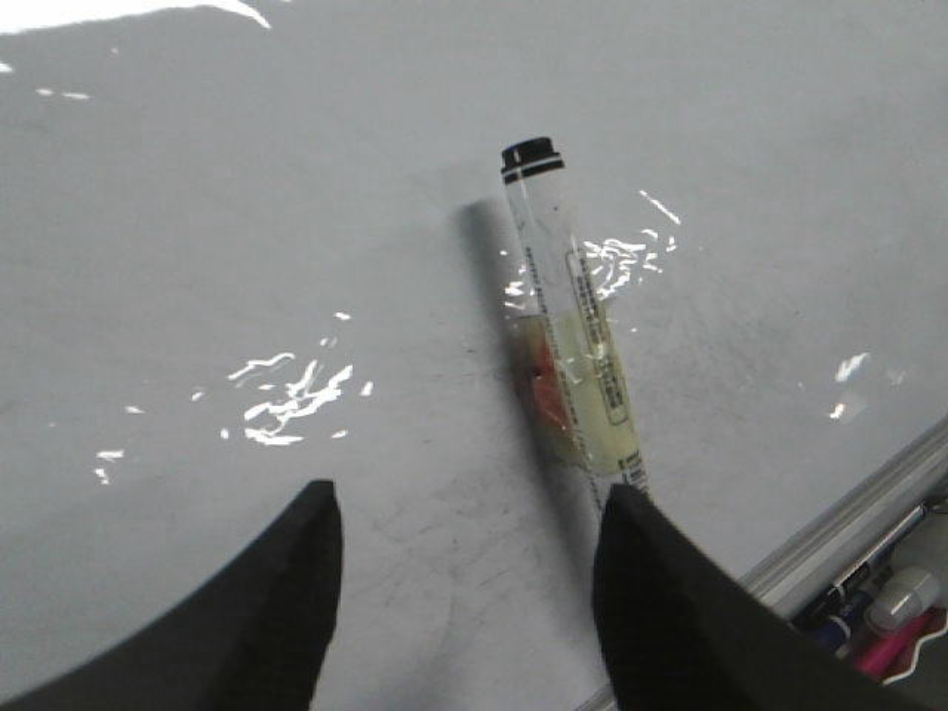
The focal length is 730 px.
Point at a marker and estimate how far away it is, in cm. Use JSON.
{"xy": [587, 399], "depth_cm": 18.3}
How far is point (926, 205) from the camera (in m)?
0.319
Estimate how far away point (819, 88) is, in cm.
28.5
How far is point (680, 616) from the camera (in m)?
0.081
